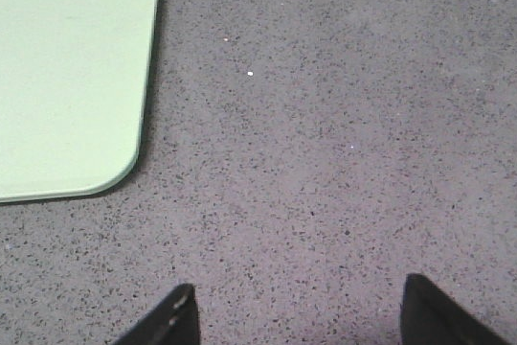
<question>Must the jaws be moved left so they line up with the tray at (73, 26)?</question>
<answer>yes</answer>
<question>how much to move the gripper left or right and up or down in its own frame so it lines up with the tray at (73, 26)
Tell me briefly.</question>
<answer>Shift 206mm to the left and 55mm up.</answer>
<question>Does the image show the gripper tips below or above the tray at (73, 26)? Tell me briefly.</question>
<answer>In the image, the gripper tips are below the tray at (73, 26).</answer>
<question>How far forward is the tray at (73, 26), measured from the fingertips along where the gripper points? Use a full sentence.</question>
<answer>The approach depth from the fingertips to the tray at (73, 26) is about 351mm.</answer>
